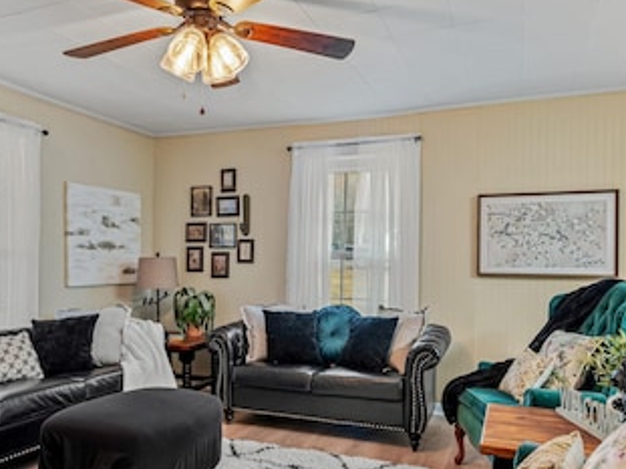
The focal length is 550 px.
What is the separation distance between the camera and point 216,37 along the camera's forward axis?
2426 mm

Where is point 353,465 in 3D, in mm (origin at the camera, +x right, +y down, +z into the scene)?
(242, 1399, 3277)

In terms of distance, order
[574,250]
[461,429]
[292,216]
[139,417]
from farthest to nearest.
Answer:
[292,216]
[574,250]
[461,429]
[139,417]

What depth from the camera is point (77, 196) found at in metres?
4.72

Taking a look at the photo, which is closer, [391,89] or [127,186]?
[391,89]

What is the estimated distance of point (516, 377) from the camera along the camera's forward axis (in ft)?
10.5

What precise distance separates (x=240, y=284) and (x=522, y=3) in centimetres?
344

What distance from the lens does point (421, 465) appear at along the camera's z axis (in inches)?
131

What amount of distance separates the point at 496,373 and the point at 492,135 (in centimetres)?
195

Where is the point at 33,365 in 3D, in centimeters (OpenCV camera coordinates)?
(-181, 85, 355)

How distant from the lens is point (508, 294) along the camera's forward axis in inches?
171

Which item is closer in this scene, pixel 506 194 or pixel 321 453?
pixel 321 453

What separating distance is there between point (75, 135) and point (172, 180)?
1089 millimetres

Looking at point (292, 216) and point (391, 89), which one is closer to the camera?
point (391, 89)

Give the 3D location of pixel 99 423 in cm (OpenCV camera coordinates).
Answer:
(-102, 91, 262)

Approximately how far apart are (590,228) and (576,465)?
3.18m

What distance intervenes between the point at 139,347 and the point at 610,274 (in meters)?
3.54

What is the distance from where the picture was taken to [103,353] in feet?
13.0

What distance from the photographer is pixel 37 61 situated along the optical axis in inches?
144

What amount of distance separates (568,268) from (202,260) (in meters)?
3.28

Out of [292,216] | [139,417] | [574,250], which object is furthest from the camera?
[292,216]

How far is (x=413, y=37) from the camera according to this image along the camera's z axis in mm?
3203

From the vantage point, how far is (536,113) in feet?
14.2
